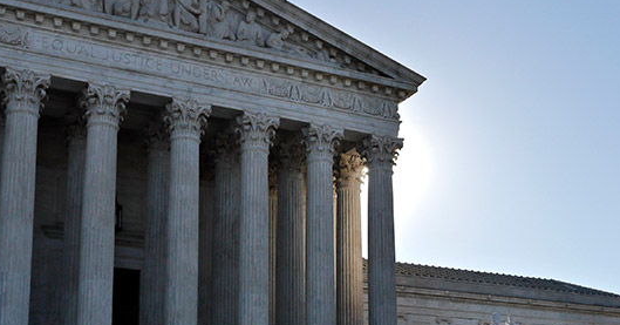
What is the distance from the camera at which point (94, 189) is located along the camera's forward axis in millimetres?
34659

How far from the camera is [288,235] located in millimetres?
39636

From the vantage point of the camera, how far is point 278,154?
40.6 metres

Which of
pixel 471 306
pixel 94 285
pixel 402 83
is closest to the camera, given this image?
pixel 94 285

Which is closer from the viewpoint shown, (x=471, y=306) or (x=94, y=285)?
(x=94, y=285)

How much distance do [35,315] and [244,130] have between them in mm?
9917

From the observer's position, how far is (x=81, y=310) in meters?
33.5

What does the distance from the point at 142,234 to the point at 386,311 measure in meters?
9.91

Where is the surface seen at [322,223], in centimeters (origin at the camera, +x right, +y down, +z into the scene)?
(48, 223, 3789)

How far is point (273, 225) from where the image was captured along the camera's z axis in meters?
41.4

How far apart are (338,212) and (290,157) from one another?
2.94 m

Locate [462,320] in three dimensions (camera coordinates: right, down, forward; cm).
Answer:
(754, 784, 5052)

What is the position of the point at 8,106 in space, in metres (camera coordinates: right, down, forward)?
(-9.44, -1.72, 34.27)

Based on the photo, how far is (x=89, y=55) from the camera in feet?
117

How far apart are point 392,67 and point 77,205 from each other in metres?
12.7

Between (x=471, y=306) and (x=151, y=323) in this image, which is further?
(x=471, y=306)

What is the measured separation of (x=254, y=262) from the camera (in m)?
36.3

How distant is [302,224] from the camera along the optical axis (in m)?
40.0

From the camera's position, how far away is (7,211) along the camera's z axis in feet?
109

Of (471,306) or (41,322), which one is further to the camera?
(471,306)

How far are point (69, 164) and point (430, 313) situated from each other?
20143 mm

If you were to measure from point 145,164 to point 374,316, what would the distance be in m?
11.0

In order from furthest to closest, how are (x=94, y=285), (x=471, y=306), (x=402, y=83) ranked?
1. (x=471, y=306)
2. (x=402, y=83)
3. (x=94, y=285)
